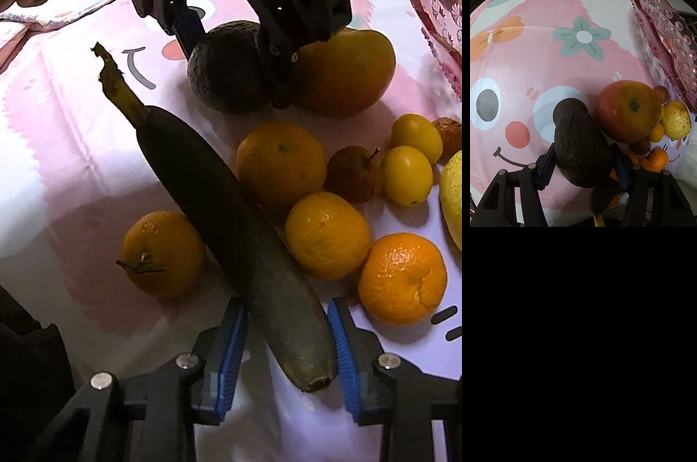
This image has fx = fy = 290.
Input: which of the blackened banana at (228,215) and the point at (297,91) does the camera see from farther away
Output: Probably the point at (297,91).
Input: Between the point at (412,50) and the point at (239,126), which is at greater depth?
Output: The point at (412,50).
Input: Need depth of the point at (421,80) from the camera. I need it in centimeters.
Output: It's roughly 19.0cm from the lens.
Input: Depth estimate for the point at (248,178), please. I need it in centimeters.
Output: Roughly 13.7cm.
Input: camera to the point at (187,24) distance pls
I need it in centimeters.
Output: The point at (187,24) sits about 14.3cm away.
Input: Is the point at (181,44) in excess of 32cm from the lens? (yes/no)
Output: No
